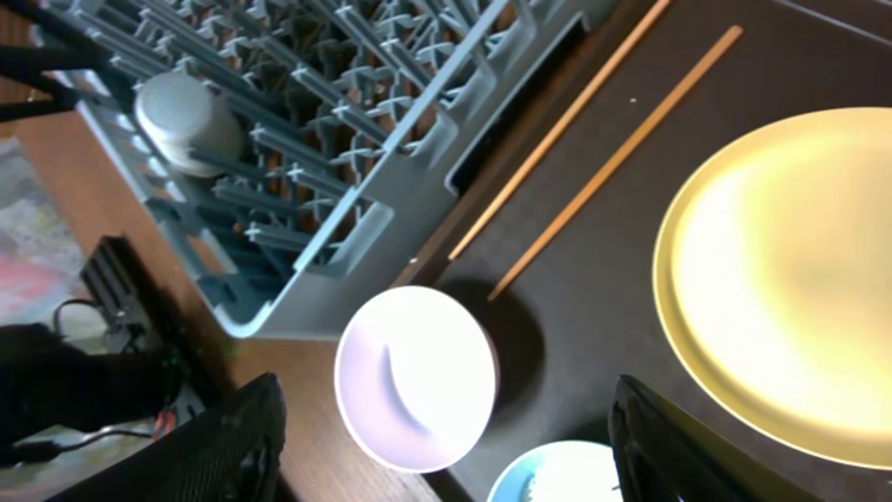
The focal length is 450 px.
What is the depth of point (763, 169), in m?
0.265
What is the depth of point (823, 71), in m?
0.265
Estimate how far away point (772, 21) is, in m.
0.280
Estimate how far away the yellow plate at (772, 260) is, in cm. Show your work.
Real span ≈ 17.2 cm
Opposite edges: (772, 124), (772, 437)
Apparent span = 437 − 124 = 313 px
Distance from the camera = focal length × real span ÷ apparent span = 450 × 17.2 ÷ 313 = 24.7 cm
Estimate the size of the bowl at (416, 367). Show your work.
Real span ≈ 11.9 cm
Opposite edges: (416, 286), (416, 472)
Apparent span = 472 − 286 = 186 px
